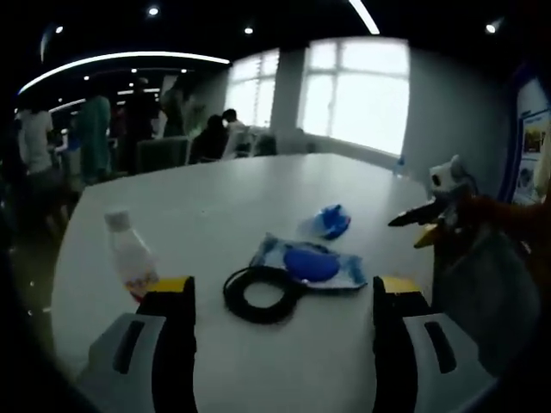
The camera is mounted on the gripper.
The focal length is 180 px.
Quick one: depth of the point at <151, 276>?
14.7 centimetres, roughly.
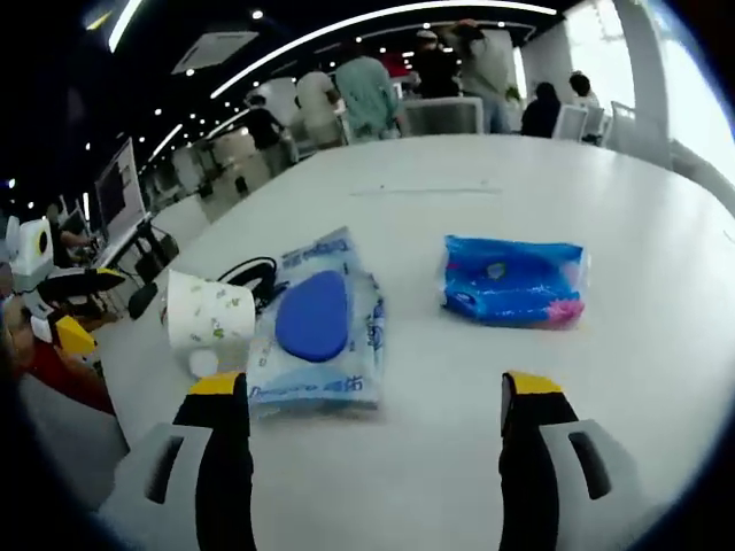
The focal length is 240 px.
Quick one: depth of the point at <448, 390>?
14.5 centimetres, roughly.
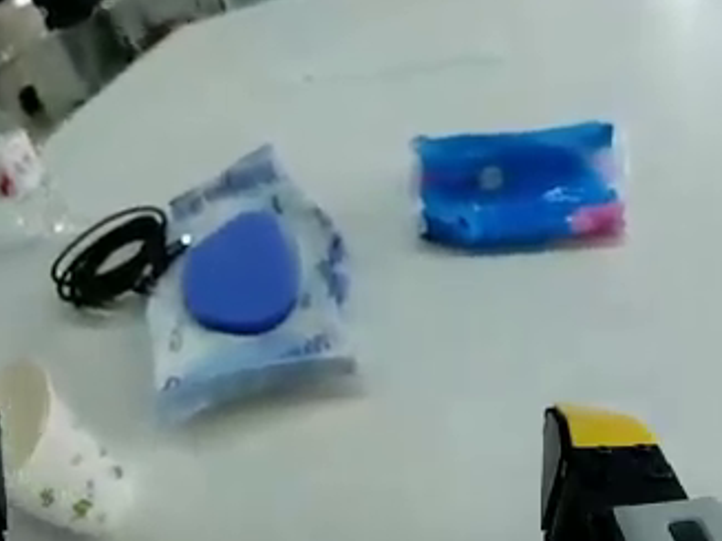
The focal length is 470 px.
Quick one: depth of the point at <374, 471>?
19.3 centimetres, roughly.
